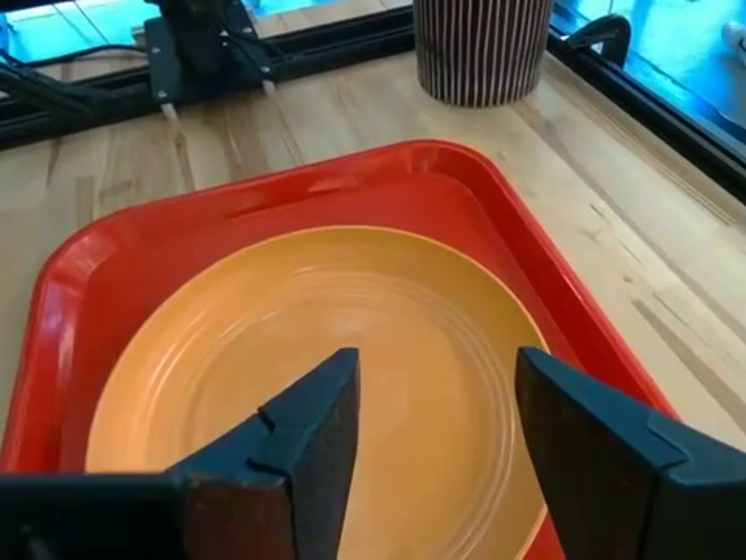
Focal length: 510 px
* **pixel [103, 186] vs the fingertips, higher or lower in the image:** higher
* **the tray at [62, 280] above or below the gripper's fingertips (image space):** above
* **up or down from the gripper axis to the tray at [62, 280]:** down
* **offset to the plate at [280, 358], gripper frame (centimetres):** left by 8.1, down by 10.0, forward by 18.3
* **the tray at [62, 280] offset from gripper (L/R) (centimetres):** left by 24.4
